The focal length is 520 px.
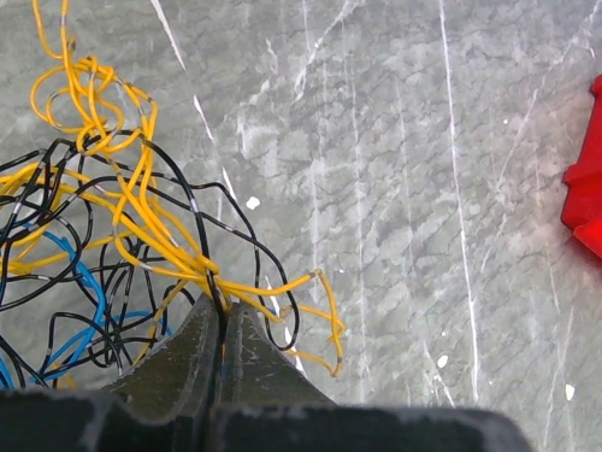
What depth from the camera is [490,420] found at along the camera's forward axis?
1.37 inches

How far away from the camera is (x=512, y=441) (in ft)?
0.11

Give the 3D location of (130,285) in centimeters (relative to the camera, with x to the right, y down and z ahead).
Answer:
(-7.6, 2.6, 22.4)

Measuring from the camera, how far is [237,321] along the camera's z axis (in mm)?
114

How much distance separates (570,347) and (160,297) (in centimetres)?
27.3

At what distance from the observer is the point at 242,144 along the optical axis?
26.8cm

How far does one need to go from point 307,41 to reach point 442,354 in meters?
0.19

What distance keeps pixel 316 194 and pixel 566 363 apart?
207 mm

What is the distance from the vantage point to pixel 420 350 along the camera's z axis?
0.971 ft

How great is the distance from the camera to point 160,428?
1.56 inches

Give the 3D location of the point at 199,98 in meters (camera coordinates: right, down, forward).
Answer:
(-0.052, -0.064, 0.261)

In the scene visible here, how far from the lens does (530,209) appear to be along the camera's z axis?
1.189ft

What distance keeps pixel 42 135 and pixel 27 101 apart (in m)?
0.02

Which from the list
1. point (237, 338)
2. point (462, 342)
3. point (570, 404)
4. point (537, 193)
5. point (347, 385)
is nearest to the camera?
point (237, 338)

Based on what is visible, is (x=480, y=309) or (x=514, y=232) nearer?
(x=480, y=309)

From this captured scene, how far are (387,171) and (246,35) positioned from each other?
0.361 feet

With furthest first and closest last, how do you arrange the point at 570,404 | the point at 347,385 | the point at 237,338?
the point at 570,404, the point at 347,385, the point at 237,338

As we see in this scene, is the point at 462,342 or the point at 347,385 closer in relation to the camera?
the point at 347,385

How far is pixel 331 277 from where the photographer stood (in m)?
0.28

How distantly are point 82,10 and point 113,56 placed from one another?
2.6 centimetres

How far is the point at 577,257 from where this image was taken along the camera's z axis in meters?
0.38

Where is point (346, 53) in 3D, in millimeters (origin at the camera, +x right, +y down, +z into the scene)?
(26, -101, 313)
